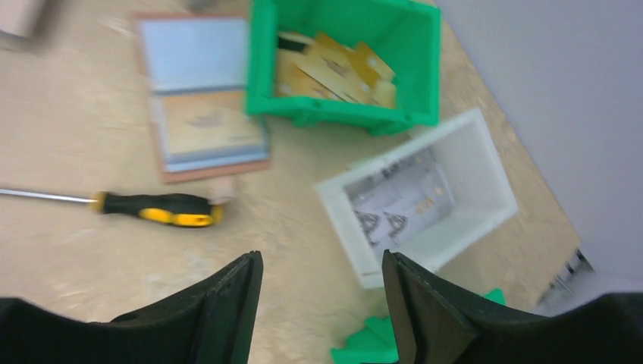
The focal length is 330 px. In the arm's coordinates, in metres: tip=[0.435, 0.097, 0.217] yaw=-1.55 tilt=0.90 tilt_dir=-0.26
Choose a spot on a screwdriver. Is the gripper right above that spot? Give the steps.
Screwdriver: pixel (181, 210)
Where the gripper would land: (260, 218)
Error right in the image ≈ -0.073 m
Error up in the image ≈ 0.011 m
Image right, in the arm's axes = (cos(yaw), sin(yaw)) = (cos(-1.55), sin(-1.55)) = (0.021, -1.000)
Image up, in the arm's axes = (-sin(yaw), cos(yaw)) = (1.000, 0.021)
Move = error right × image right + error up × image up = -0.073 × (0.021, -1.000) + 0.011 × (1.000, 0.021) = (0.009, 0.073) m
New position = tip + move = (0.435, 0.097) + (0.009, 0.073) = (0.444, 0.170) m
Distance to move = √(0.009² + 0.073²) = 0.074 m
Lined up (within 0.02 m)? 0.074 ≥ 0.02, so no
